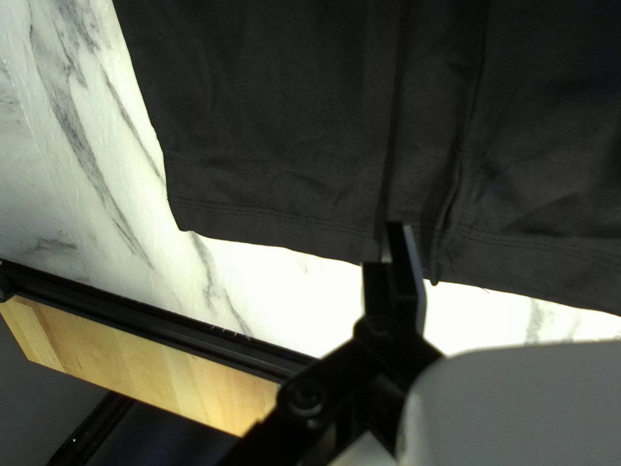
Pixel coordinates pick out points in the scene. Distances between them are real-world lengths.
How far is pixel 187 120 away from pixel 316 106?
0.067 metres

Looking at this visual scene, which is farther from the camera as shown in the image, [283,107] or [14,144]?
[14,144]

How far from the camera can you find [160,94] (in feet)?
0.731

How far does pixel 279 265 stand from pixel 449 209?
10.7 cm

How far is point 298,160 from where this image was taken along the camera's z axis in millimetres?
218

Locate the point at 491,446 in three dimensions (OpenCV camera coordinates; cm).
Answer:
(2.5, 2.9, 6.1)

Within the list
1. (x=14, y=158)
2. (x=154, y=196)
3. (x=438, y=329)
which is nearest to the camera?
(x=438, y=329)

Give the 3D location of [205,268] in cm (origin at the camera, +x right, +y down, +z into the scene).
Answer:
(-6.5, 2.2, 29.4)

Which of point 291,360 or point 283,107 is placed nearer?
point 283,107

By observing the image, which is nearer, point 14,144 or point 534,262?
point 534,262

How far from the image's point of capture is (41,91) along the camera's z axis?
10.11 inches

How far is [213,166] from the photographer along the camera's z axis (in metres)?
0.237

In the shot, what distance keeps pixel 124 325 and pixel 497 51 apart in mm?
301

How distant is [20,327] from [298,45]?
418 millimetres

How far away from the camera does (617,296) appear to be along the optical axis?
0.193 metres

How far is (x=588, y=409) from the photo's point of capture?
63mm

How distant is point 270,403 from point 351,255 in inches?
7.61

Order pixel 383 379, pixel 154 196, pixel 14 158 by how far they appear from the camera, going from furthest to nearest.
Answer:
pixel 14 158 > pixel 154 196 > pixel 383 379

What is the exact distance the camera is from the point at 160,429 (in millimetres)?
686

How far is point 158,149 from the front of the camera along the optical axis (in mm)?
250

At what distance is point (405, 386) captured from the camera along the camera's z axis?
85 mm

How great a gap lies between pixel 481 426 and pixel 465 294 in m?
0.173

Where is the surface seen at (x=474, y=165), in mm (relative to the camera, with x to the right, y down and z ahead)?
(67, -27, 186)
